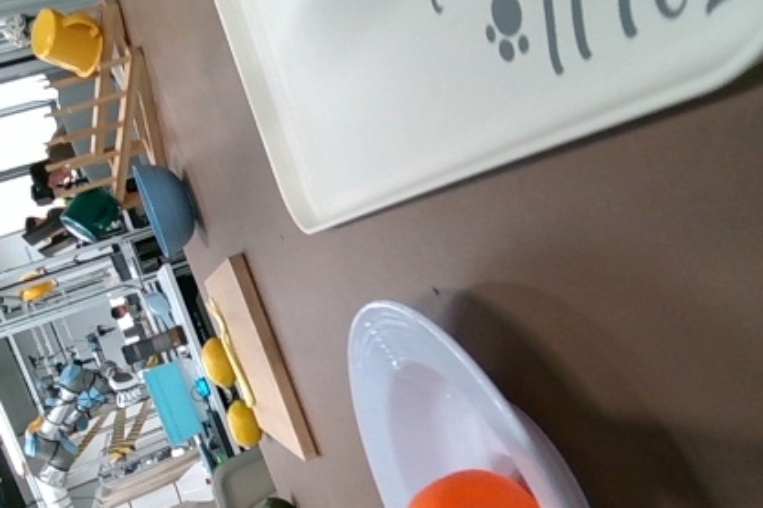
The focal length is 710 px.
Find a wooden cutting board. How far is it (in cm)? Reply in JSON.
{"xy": [229, 285], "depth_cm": 82.9}
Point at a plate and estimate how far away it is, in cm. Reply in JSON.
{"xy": [432, 413], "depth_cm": 34.3}
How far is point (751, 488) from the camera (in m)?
0.185
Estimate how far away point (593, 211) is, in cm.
20.4
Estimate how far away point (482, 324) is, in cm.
29.6
